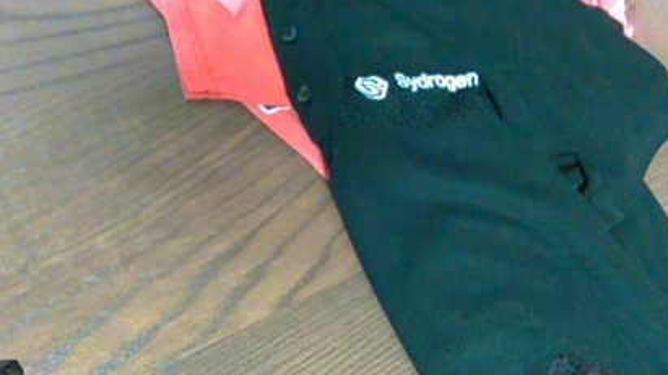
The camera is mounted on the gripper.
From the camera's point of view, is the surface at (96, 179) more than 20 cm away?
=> Yes
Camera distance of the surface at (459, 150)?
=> 35.5 cm
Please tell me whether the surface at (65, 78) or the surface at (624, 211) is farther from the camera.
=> The surface at (624, 211)
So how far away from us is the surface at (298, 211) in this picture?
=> 33.7 cm
